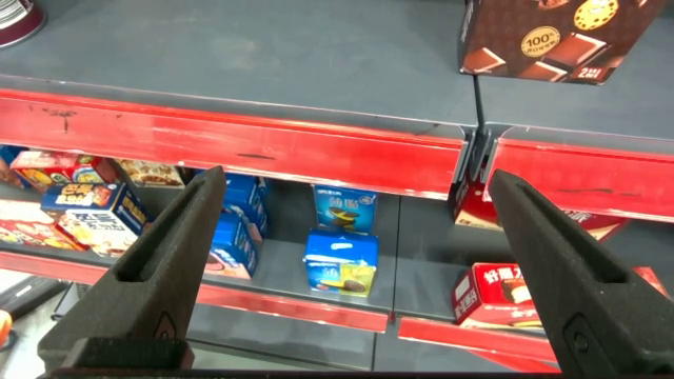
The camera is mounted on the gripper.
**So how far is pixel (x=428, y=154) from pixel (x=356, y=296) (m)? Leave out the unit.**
0.39

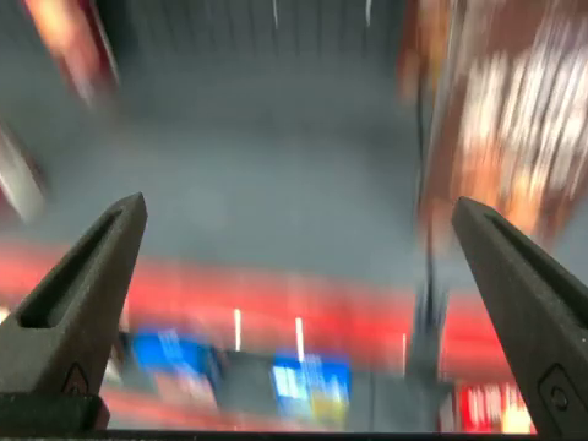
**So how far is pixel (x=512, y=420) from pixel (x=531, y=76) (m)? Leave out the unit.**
0.43

